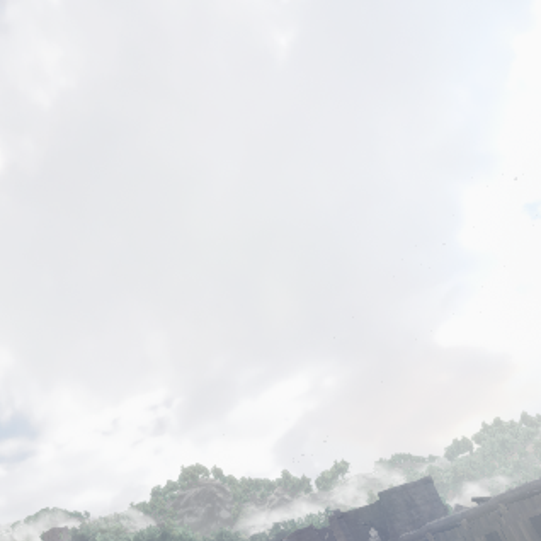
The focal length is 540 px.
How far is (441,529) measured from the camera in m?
24.3

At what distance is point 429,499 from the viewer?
37269 mm

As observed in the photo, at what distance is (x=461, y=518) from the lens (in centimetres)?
2347

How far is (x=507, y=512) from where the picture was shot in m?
21.8
